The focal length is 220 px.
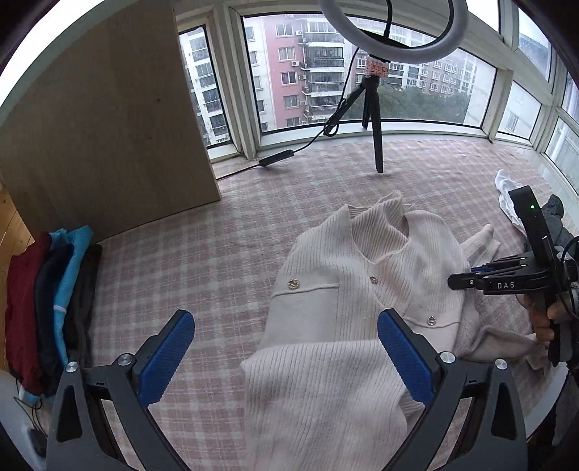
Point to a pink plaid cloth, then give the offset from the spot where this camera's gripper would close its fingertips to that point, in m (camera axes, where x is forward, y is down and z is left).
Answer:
(223, 232), offset (0.196, -0.055, 0.093)

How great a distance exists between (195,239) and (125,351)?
0.203 meters

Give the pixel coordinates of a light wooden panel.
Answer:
(105, 119)

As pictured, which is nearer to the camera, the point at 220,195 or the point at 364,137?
the point at 220,195

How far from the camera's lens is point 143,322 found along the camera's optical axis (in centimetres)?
24.8

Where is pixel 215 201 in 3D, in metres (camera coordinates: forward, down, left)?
(0.369, -0.077, 0.122)

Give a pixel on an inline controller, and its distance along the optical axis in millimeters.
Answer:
(275, 158), 403 millimeters

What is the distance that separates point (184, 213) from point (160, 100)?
200mm

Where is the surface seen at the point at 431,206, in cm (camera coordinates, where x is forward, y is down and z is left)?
(32.7, -6.9, -25.6)

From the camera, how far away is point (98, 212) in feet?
1.054

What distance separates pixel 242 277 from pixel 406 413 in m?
0.254

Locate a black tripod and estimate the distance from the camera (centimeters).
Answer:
[375,119], 33.4 centimeters

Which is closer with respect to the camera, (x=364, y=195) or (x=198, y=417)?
(x=198, y=417)

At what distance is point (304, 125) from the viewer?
1.564 feet

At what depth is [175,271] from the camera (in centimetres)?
29.2

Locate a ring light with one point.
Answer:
(388, 32)

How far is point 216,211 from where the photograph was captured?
1.159 ft

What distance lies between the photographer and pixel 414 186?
357 millimetres

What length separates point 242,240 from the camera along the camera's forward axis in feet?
1.032

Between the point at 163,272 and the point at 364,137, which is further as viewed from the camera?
the point at 364,137

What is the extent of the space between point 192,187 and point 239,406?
13.11 inches

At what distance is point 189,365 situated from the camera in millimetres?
216
